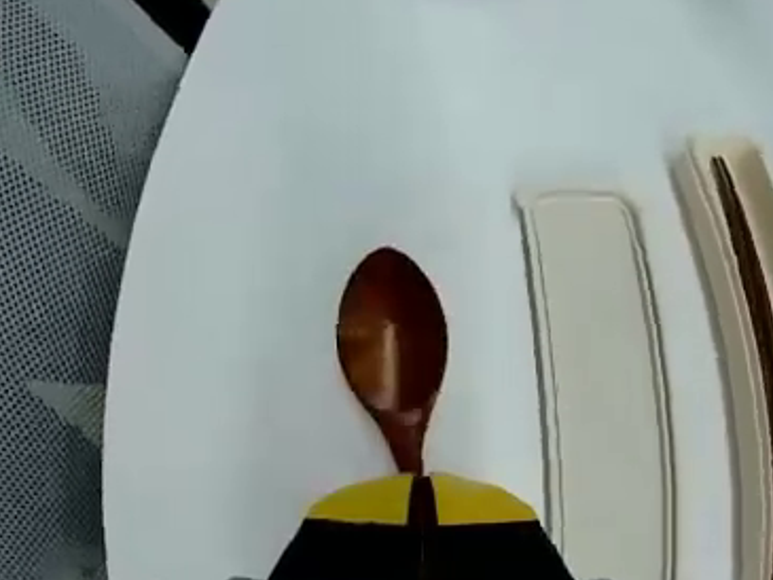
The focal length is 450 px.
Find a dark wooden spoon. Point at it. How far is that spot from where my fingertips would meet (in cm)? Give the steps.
Where the fingertips would meet: pixel (447, 458), depth: about 12.8 cm
Dark wooden spoon: pixel (390, 327), depth: about 16.1 cm
Ahead = object depth - fingertip depth = 16.1 - 12.8 = 3.3 cm
Right of the fingertips: about -1.8 cm
Down from the fingertips: about -3.7 cm
Straight-line distance = sqrt(ahead^2 + right^2 + down^2) = sqrt(3.3^2 + (-1.8)^2 + (-3.7)^2) = 5.3 cm
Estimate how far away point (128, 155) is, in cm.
21.7
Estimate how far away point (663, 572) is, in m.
0.132
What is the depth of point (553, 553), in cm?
7.4
